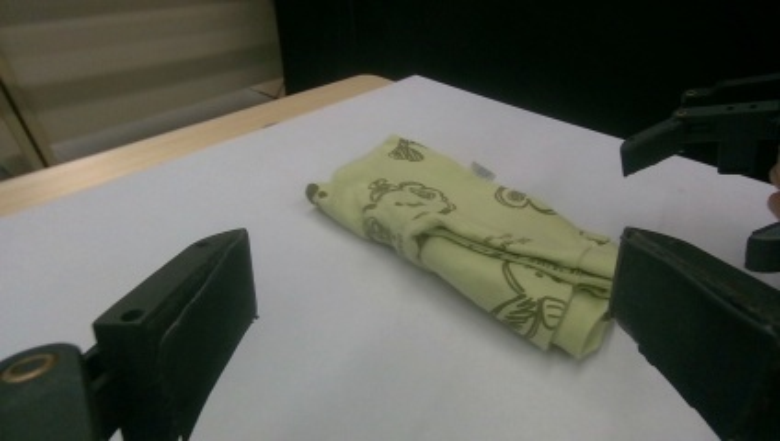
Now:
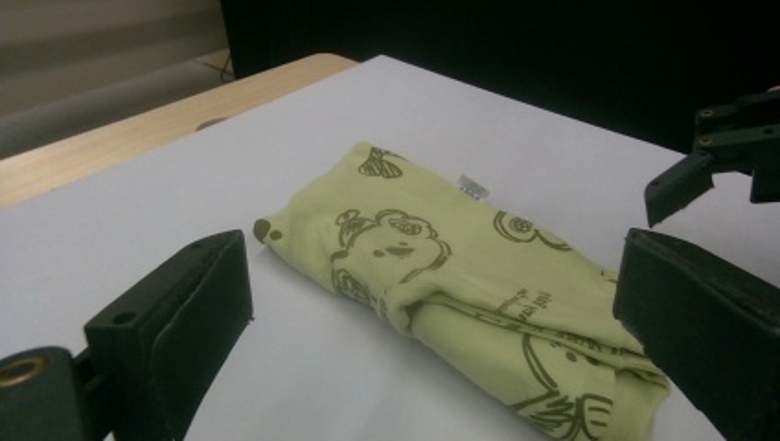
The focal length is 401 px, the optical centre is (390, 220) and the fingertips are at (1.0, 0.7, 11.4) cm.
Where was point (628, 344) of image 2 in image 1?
[581, 265]
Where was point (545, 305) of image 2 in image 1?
[524, 243]
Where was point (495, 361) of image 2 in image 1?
[480, 275]
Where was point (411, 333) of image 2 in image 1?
[420, 260]
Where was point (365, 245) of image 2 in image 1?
[389, 199]
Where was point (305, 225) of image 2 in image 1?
[345, 188]
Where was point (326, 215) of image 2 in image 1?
[361, 183]
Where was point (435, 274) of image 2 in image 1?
[439, 215]
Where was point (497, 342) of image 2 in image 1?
[483, 264]
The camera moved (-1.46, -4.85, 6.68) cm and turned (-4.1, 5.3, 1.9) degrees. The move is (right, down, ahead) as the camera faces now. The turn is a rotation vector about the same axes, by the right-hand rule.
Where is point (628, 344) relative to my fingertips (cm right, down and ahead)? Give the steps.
In image 1: (581, 265)
Lens distortion: small
Corrected for the turn = (581, 265) rotated by (4.1, -5.3, -1.9) degrees = (537, 229)
Parallax in y = 229 - 344 = -115 px
Pixels from centre = 229 - 220 = 9 px
Depth = (focal length * move down - pixels from centre * move ahead) / parallax = (401 * (-4.85) - 9 * 6.68) / (-115) = (-1944.85 - 60.12) / (-115) = -2004.97 / (-115) = 17.4 cm
Right of the camera = (x - centre x) * depth / focal length = (628 - 390) * 17.4 / 401 = 10.3 cm
Down from the camera = (y - centre y) * depth / focal length = (344 - 220) * 17.4 / 401 = 5.4 cm
From the fingertips = (right, down, depth) - fingertips = (10.3, 5.4, 17.4) - (1.0, 0.7, 11.4) = (9.3, 4.7, 6.0) cm
Between the fingers? no
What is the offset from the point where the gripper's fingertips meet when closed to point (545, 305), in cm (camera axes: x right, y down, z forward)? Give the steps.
In image 1: (524, 243)
Lens distortion: small
Corrected for the turn = (524, 243) rotated by (4.1, -5.3, -1.9) degrees = (484, 210)
Parallax in y = 210 - 305 = -95 px
Pixels from centre = 210 - 220 = -10 px
Depth = (focal length * move down - pixels from centre * move ahead) / parallax = (401 * (-4.85) - (-10) * 6.68) / (-95) = (-1944.85 - (-66.8)) / (-95) = -1878.05 / (-95) = 19.8 cm
Right of the camera = (x - centre x) * depth / focal length = (545 - 390) * 19.8 / 401 = 7.7 cm
Down from the camera = (y - centre y) * depth / focal length = (305 - 220) * 19.8 / 401 = 4.2 cm
From the fingertips = (right, down, depth) - fingertips = (7.7, 4.2, 19.8) - (1.0, 0.7, 11.4) = (6.7, 3.5, 8.4) cm
Between the fingers? no
